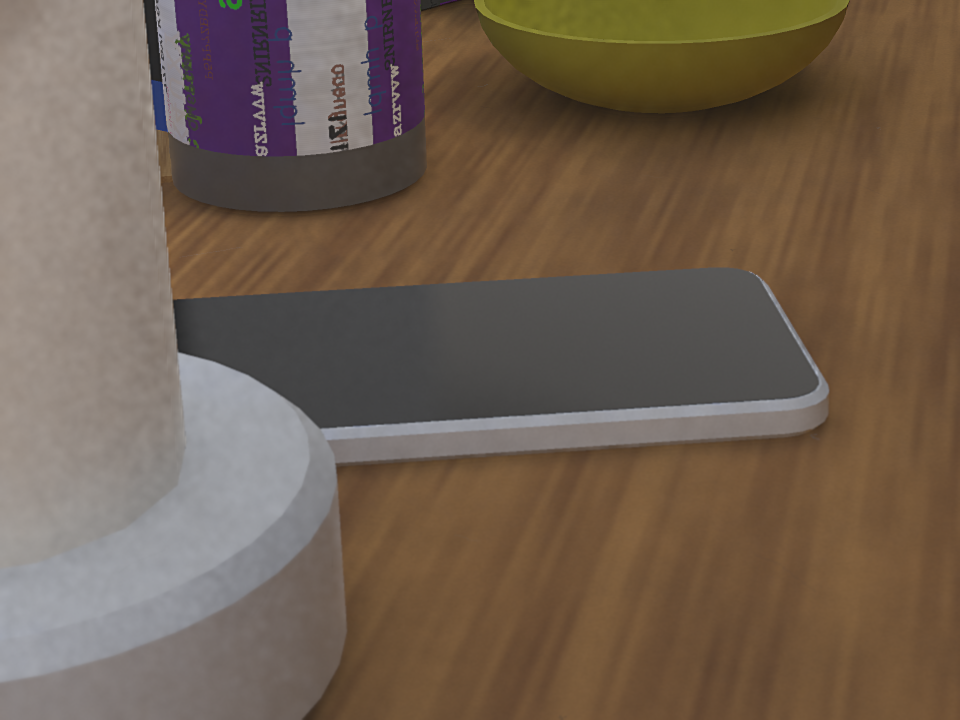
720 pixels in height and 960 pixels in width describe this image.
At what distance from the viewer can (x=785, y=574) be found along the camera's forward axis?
0.343 metres

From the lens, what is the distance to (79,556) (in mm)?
284

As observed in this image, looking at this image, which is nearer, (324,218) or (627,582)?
(627,582)

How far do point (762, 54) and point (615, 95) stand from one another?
4.3 centimetres

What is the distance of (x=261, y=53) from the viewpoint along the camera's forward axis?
0.501m

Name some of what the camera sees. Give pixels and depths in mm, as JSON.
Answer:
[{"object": "phone", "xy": [522, 362], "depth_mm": 409}]

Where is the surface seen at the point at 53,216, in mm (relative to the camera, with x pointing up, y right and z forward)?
(19, -57, 268)

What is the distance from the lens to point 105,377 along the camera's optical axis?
0.924ft

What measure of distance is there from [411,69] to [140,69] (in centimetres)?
24.6

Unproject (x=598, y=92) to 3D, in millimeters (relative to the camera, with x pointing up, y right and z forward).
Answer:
(77, 34, 575)

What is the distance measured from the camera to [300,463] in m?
0.309

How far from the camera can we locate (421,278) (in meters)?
0.476

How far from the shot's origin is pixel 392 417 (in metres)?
0.386

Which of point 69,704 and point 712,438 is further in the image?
point 712,438

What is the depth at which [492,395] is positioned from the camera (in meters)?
0.394

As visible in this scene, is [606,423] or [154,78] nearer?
[606,423]

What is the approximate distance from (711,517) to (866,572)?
32 millimetres

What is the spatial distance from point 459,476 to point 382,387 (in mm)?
29
